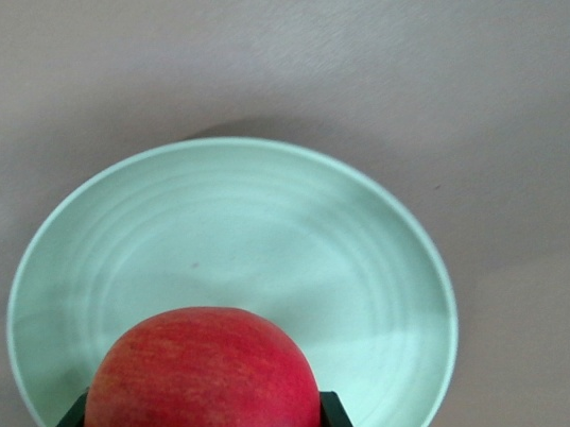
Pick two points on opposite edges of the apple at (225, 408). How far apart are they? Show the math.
True span ≈ 7.2 cm
Edge pixels: (86, 408), (318, 408)
Span in pixels = 318 - 86 = 232 px
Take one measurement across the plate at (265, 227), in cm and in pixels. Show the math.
True span ≈ 21.6 cm
Edge pixels: (14, 279), (453, 300)
Span in pixels = √((453 - 14)² + (300 - 279)²) = 440 px
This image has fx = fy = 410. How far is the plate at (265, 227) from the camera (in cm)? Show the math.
Distance = focal length × true span / span in pixels = 410 × 21.6 / 440 = 20.1 cm
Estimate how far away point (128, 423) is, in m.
0.112
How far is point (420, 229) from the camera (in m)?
0.195
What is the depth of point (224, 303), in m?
0.222
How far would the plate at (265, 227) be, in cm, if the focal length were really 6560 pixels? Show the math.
Distance = focal length × true span / span in pixels = 6560 × 21.6 / 440 = 322.0 cm
